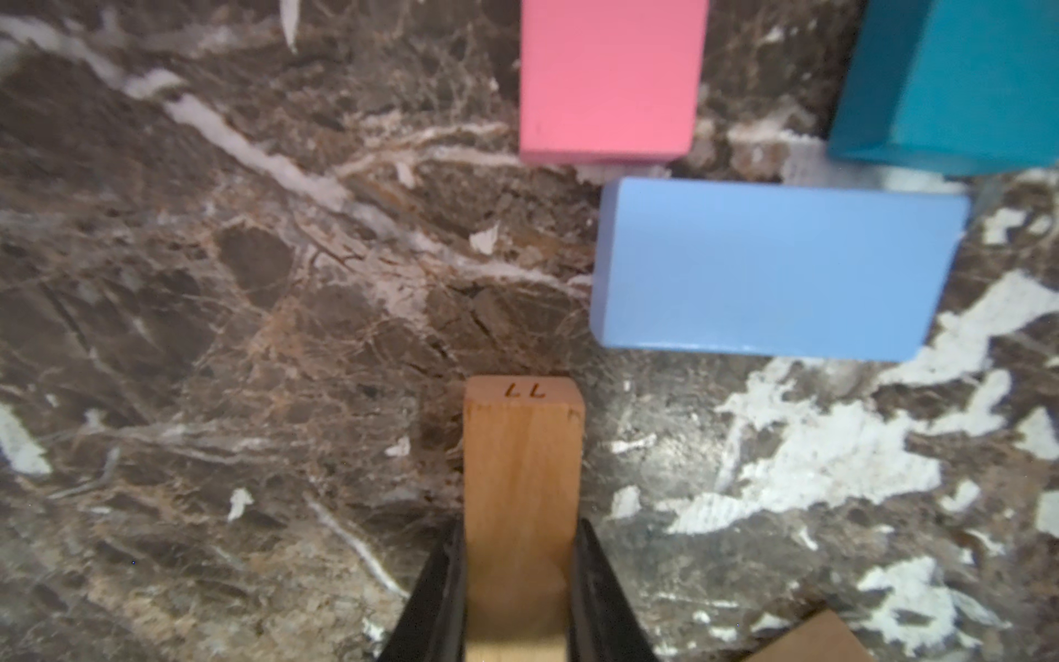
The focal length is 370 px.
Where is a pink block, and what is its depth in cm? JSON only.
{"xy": [612, 56], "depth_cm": 5.8}
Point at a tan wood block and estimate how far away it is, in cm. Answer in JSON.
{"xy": [524, 415], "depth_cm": 7.5}
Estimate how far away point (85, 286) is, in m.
0.084
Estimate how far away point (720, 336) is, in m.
0.069
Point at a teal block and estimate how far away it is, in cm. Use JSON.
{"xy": [950, 95], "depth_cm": 5.9}
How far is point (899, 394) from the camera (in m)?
0.088
